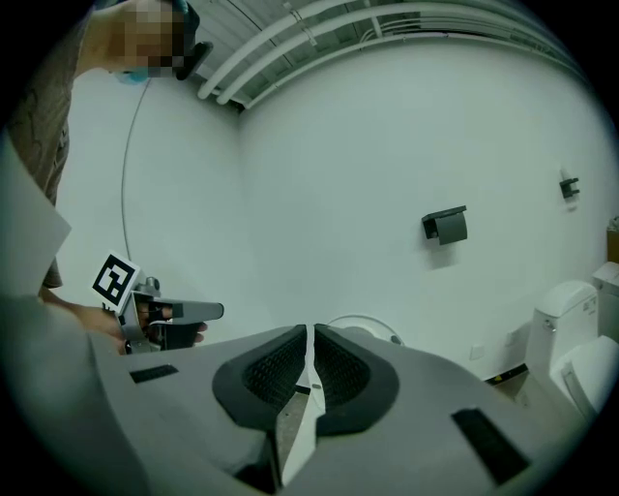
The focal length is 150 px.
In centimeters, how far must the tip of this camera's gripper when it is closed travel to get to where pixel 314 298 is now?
76.2

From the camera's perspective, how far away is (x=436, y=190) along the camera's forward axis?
0.528 metres

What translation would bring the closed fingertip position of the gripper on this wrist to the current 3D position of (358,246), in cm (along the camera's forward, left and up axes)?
(60.2, -24.5, 5.8)

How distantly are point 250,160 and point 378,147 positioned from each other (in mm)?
958

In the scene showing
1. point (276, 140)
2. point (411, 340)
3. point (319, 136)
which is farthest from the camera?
point (276, 140)

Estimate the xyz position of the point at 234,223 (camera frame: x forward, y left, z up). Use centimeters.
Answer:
(91.5, 51.4, 16.4)

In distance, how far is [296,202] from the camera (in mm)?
858

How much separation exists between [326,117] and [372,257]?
2.932 ft

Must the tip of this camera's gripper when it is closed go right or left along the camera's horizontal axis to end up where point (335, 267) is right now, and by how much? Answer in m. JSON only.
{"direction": "right", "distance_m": 0.138}

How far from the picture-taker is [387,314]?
0.650 metres

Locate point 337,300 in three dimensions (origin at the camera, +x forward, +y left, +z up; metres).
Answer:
(0.768, -0.145, -0.292)

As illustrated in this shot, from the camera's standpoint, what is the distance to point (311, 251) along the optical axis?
82.4 centimetres

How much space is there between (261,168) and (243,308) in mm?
986

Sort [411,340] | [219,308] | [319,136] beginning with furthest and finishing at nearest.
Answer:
1. [319,136]
2. [411,340]
3. [219,308]

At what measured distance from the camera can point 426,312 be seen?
564 millimetres

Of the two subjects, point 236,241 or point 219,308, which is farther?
point 236,241

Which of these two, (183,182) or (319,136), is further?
(319,136)

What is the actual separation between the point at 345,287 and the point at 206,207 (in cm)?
92.0

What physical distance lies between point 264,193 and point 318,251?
57.2 centimetres

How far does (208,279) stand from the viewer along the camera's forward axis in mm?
683

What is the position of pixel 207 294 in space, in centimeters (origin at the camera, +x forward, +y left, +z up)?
(65.6, 54.2, -25.0)

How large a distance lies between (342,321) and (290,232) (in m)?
0.592

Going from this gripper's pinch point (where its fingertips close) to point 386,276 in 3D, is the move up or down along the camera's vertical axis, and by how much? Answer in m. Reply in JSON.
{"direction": "down", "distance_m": 0.087}

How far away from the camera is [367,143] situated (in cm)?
65.6

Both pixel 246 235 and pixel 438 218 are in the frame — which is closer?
pixel 438 218

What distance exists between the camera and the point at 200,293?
2.058ft

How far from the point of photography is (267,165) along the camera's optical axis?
3.129ft
